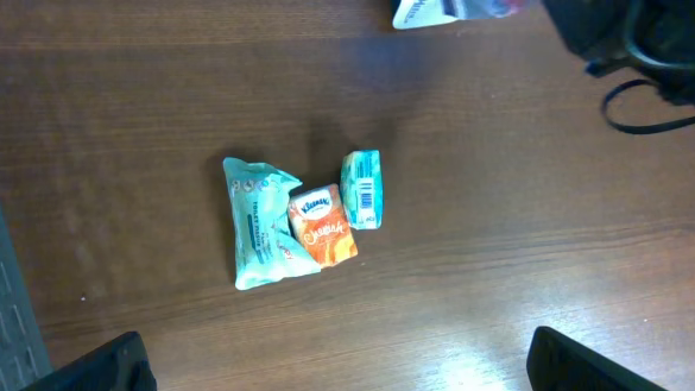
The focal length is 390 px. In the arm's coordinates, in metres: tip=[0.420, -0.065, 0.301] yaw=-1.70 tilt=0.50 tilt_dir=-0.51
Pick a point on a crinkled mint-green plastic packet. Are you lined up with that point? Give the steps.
Crinkled mint-green plastic packet: at (275, 259)
Going straight down, the gripper lands at: (282, 252)
Gap right in the picture ~ -0.006 m
Gap up in the picture ~ -0.007 m
Picture right, in the arm's axes = (cos(yaw), sin(yaw)) = (cos(-1.70), sin(-1.70)) = (-0.129, -0.992)
Picture up, in the arm's axes = (-sin(yaw), cos(yaw)) = (0.992, -0.129)
Move = gap right * picture right + gap up * picture up = -0.006 * (-0.129, -0.992) + (-0.007) * (0.992, -0.129) = (-0.006, 0.007) m
Goal = tip + move = (0.420, -0.065) + (-0.006, 0.007) = (0.414, -0.058) m
Length of the move = sqrt((-0.006)**2 + 0.007**2) = 0.009 m
Lined up (within 0.02 m)? 0.009 < 0.02, so yes
